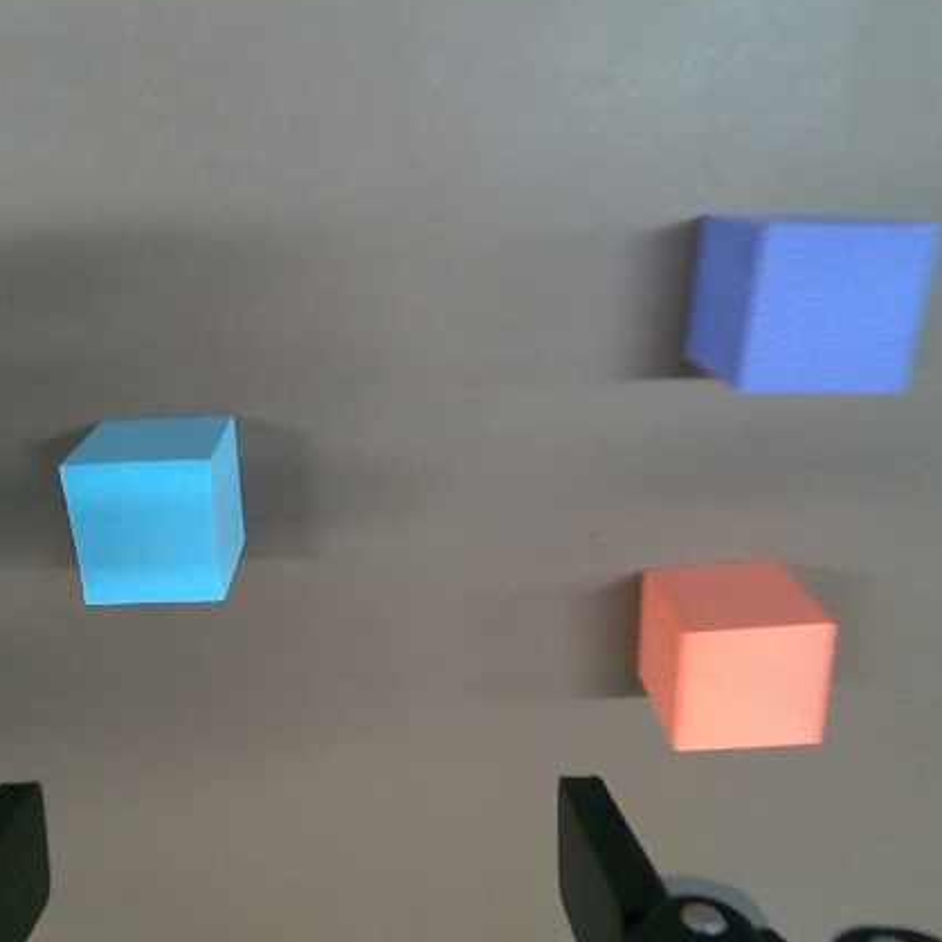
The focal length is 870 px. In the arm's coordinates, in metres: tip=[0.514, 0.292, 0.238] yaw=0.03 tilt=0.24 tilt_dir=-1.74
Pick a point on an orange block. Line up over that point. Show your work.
Orange block: at (738, 644)
Where the gripper would land: (356, 424)
Offset right in the image ≈ 0.160 m
Offset up in the image ≈ -0.078 m
Image right, in the arm's axes = (cos(yaw), sin(yaw)) = (cos(0.03), sin(0.03)) = (1.000, 0.030)
Image up, in the arm's axes = (-sin(yaw), cos(yaw)) = (-0.030, 1.000)
Move = offset right * image right + offset up * image up = 0.160 * (1.000, 0.030) + (-0.078) * (-0.030, 1.000) = (0.162, -0.073) m
Target = tip + move = (0.514, 0.292) + (0.162, -0.073) = (0.676, 0.219) m
Length of the move = sqrt(0.162^2 + (-0.073)^2) = 0.178 m
Lined up to begin with (within 0.02 m)? 0.178 >= 0.02, so no
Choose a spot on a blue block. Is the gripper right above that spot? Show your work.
Blue block: at (154, 484)
Where the gripper would land: (356, 424)
Offset right in the image ≈ -0.075 m
Offset up in the image ≈ -0.004 m
Image right, in the arm's axes = (cos(yaw), sin(yaw)) = (cos(0.03), sin(0.03)) = (1.000, 0.030)
Image up, in the arm's axes = (-sin(yaw), cos(yaw)) = (-0.030, 1.000)
Move = offset right * image right + offset up * image up = -0.075 * (1.000, 0.030) + (-0.004) * (-0.030, 1.000) = (-0.075, -0.006) m
Target = tip + move = (0.514, 0.292) + (-0.075, -0.006) = (0.439, 0.286) m
Length of the move = sqrt((-0.075)^2 + (-0.006)^2) = 0.075 m
Lined up (within 0.02 m)? 0.075 >= 0.02, so no
